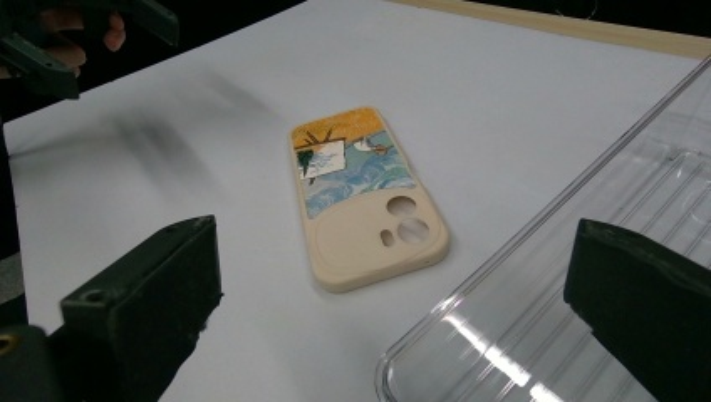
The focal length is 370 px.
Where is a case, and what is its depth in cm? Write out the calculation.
Pixel: (364, 196)
Edge pixels: (300, 215), (419, 179)
Apparent size = √((419 - 300)² + (215 - 179)²) = 124 px
True size ≈ 8.1 cm
Depth = focal length · true size / apparent size = 370 · 8.1 / 124 = 24.2 cm
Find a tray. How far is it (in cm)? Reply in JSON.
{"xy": [534, 314], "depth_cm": 17.7}
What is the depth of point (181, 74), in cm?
47.4
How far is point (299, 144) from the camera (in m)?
0.292
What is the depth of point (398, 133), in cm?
29.9
